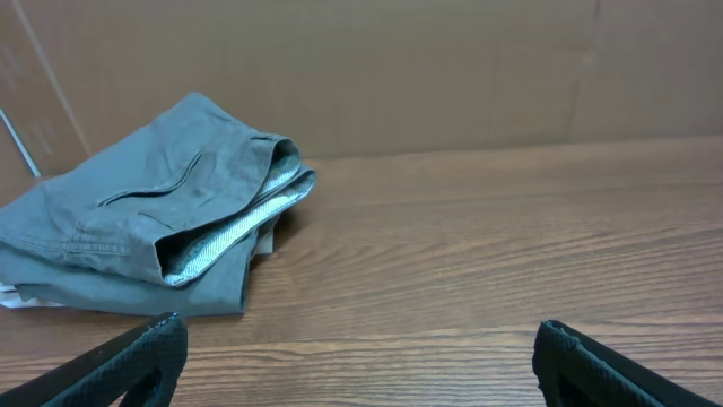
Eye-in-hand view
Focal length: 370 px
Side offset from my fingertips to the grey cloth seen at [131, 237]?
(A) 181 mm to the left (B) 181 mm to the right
A
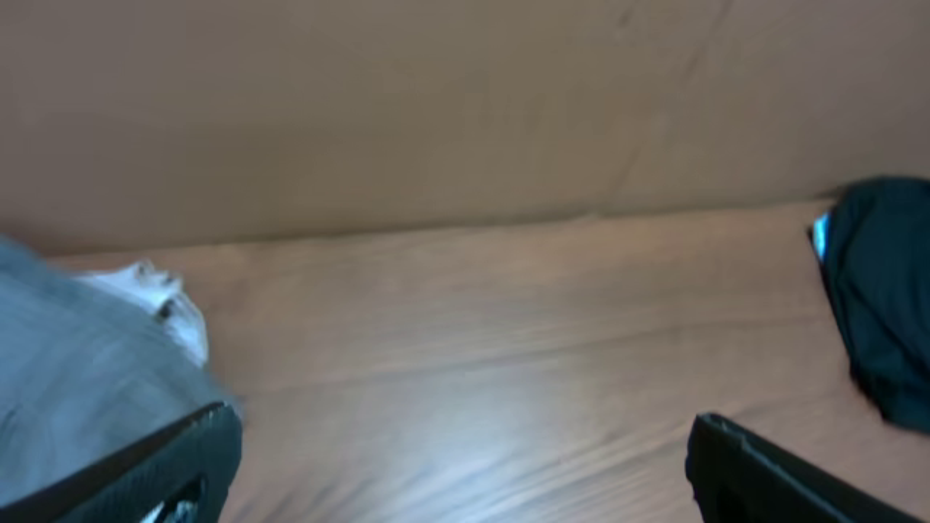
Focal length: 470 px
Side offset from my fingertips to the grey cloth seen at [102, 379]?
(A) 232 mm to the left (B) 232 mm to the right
A
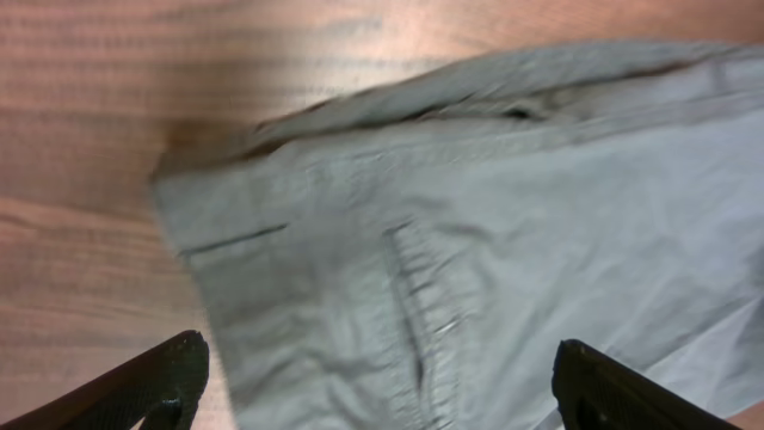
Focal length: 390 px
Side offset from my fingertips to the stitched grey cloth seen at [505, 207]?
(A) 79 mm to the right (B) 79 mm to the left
A
